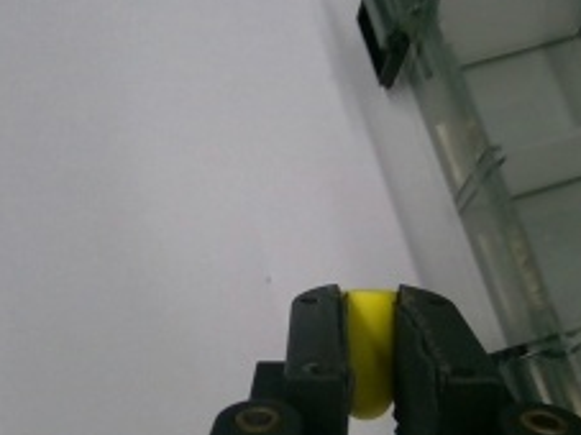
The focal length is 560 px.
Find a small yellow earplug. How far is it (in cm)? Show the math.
Pixel: (369, 305)
Endpoints: (371, 290), (371, 418)
Apparent size = 418 - 290 = 128 px
Real size: about 2.1 cm
Distance = focal length * real size / apparent size = 560 * 2.1 / 128 = 9.2 cm
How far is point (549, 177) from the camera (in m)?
0.166
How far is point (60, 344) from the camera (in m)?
0.176
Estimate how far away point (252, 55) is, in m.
0.193
